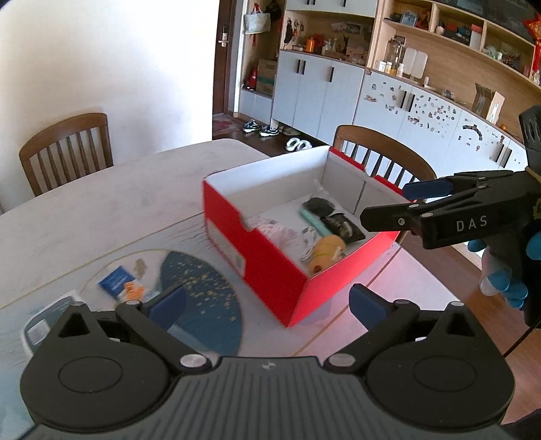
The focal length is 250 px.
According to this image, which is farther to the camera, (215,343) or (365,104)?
(365,104)

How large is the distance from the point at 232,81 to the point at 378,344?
3261 mm

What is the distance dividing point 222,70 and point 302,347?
10.514 ft

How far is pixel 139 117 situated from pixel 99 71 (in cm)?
33.4

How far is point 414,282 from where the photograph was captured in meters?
0.379

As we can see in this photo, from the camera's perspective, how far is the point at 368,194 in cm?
44.6

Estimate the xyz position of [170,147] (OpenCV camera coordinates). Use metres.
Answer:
(-0.533, -0.429, 1.272)

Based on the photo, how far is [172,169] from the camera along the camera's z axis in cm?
55.6

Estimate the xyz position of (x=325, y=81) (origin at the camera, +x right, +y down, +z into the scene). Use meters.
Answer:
(0.502, -1.261, 1.922)

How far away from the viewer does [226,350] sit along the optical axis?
0.895 feet

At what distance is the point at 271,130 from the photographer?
8.568 ft

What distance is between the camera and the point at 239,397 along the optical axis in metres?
0.046

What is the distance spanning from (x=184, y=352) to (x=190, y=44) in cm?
134.4

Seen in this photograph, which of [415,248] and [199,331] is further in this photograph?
[415,248]

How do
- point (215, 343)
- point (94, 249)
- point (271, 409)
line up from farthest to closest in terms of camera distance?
point (94, 249)
point (215, 343)
point (271, 409)

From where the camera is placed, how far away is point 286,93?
2.304m

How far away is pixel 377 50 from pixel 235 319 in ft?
6.969

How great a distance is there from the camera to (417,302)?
1.137 feet

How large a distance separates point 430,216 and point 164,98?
1297 millimetres

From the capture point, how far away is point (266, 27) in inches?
88.93

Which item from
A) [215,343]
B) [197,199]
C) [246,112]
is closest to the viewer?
[215,343]

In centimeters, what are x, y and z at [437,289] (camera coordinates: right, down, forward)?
(30.1, 11.2, 36.9)

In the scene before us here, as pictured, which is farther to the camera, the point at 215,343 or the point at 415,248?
the point at 415,248
